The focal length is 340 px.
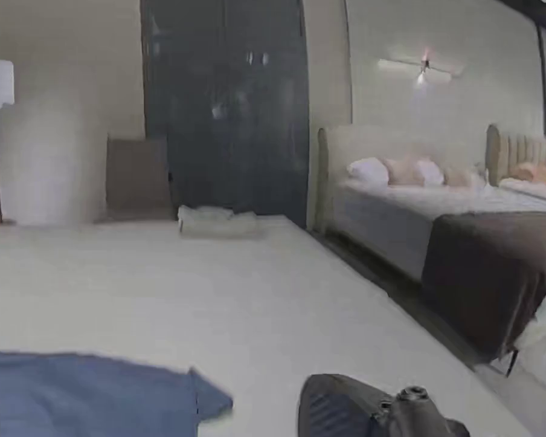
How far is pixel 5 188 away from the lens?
2.268 metres

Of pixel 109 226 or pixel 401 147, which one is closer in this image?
pixel 109 226

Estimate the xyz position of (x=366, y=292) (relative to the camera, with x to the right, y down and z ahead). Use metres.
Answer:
(0.230, 0.169, 0.806)

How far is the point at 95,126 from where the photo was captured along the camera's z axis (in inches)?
97.67

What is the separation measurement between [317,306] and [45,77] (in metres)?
2.807

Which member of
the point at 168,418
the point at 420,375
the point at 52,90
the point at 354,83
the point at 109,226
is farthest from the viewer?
the point at 354,83

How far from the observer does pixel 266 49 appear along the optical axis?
2.819 metres

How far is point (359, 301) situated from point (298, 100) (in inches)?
100.64

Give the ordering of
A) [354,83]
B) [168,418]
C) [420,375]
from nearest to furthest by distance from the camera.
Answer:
[168,418], [420,375], [354,83]

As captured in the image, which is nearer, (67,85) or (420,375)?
(420,375)

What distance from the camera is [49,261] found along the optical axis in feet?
2.683

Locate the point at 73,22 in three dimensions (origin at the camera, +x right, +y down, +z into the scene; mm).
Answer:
(-1533, -1695, 2232)

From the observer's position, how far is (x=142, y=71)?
8.293 feet

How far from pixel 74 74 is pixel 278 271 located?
252.4 centimetres

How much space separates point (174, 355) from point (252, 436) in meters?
0.201

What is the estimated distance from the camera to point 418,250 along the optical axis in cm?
190.1

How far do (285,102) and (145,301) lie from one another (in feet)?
8.608

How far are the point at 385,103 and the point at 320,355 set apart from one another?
3.167 m

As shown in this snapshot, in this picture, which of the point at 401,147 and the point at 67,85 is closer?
the point at 67,85

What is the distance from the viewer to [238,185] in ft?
9.878

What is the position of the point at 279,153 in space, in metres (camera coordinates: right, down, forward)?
(0.076, -0.573, 3.061)

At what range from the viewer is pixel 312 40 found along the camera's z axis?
2.925 m

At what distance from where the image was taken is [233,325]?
0.622 m
